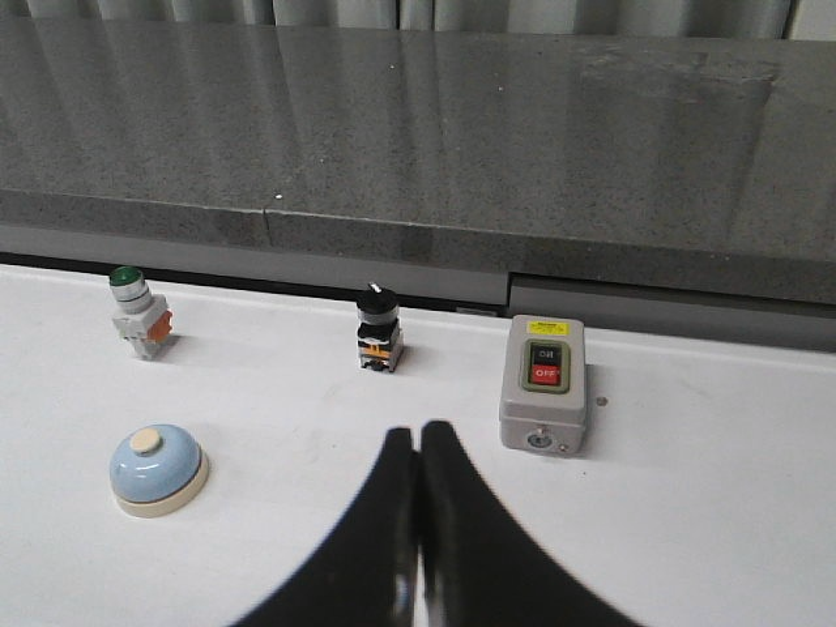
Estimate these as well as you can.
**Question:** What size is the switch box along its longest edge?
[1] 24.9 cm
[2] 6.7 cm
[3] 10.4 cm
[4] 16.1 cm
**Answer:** [3]

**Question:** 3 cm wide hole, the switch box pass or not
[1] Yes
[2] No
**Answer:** [2]

